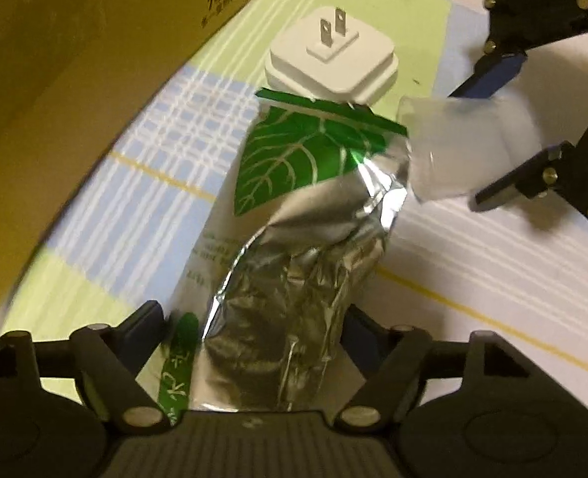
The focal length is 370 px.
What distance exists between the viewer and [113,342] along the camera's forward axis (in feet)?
0.330

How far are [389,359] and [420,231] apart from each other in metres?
0.109

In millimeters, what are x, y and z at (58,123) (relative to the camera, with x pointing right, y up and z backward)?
(-113, 56, -148)

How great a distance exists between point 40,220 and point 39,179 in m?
0.028

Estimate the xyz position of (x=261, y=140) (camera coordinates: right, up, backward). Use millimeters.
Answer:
(-13, 39, -144)

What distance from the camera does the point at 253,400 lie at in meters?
0.120

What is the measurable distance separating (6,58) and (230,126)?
0.415ft

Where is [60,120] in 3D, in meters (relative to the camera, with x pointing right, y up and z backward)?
(-0.112, 0.057, -0.148)

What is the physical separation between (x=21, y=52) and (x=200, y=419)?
147 millimetres

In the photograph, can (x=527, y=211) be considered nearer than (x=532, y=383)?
No

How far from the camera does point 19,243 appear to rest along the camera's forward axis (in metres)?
0.164

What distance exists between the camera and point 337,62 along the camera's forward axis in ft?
0.582

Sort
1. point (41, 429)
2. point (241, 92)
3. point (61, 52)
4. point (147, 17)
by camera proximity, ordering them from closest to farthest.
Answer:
point (41, 429) → point (61, 52) → point (147, 17) → point (241, 92)

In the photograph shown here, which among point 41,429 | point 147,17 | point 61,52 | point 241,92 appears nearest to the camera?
point 41,429

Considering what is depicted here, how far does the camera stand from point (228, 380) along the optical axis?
0.121 m

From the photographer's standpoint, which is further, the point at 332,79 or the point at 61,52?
the point at 332,79

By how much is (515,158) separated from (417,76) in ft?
0.272

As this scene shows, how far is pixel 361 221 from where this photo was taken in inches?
5.38

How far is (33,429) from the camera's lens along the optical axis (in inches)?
1.84

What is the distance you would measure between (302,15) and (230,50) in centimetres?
5.7

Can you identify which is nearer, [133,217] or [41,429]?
[41,429]

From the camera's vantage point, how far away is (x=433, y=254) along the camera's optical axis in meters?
0.178

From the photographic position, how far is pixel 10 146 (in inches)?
4.99
